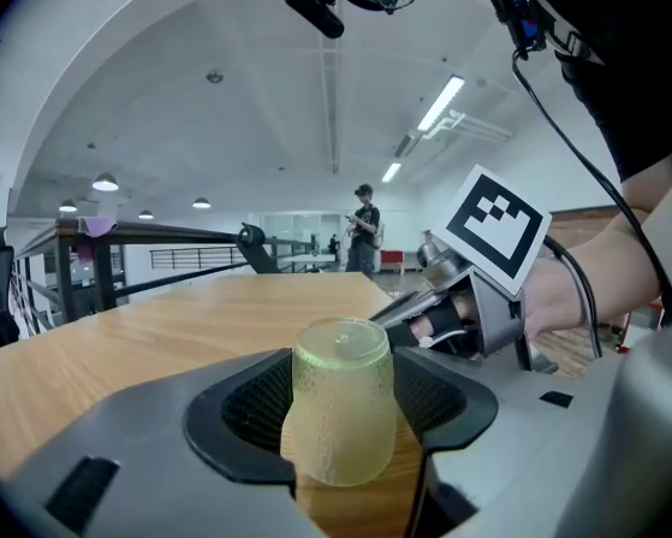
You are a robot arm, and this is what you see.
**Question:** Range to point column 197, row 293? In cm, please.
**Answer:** It's about 56.1 cm away.

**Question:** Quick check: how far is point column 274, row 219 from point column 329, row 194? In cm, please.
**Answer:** Somewhere around 192.3 cm.

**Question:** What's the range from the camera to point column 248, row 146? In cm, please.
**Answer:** 346.1 cm or so.

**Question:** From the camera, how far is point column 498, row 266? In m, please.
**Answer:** Estimated at 0.087 m.

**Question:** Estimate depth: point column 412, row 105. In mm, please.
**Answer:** Estimated at 2241 mm.

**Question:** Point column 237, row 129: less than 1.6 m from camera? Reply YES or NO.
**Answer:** NO

